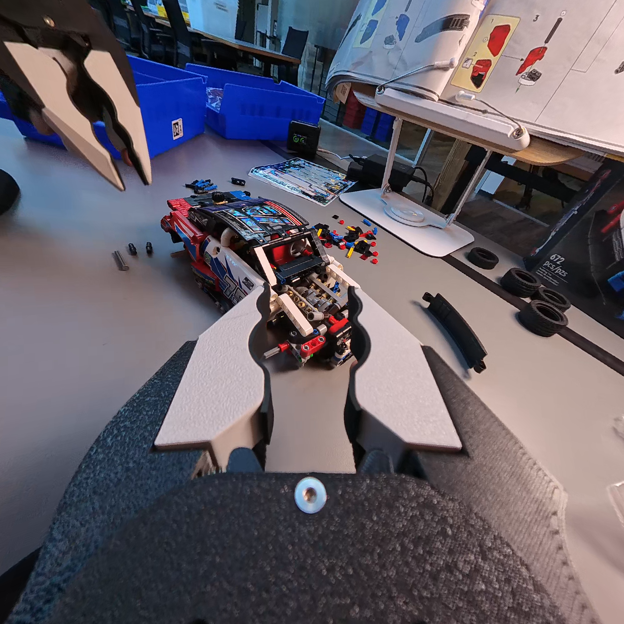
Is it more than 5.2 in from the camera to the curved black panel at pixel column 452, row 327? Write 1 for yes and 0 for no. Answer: 1
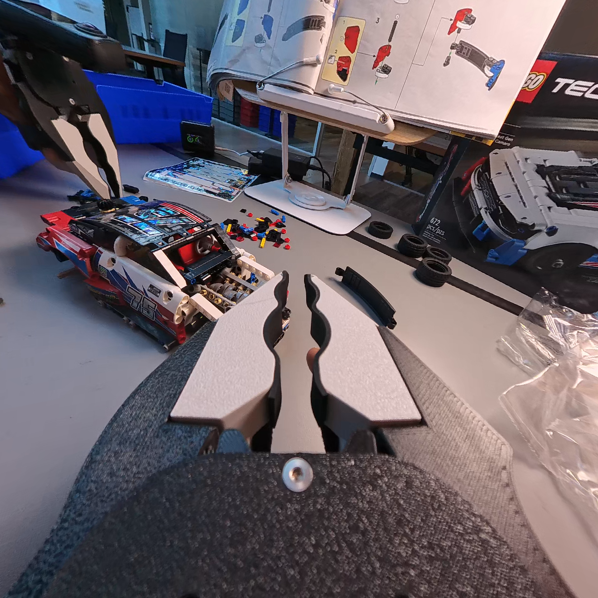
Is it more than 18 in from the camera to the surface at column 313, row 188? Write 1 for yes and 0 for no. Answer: 1
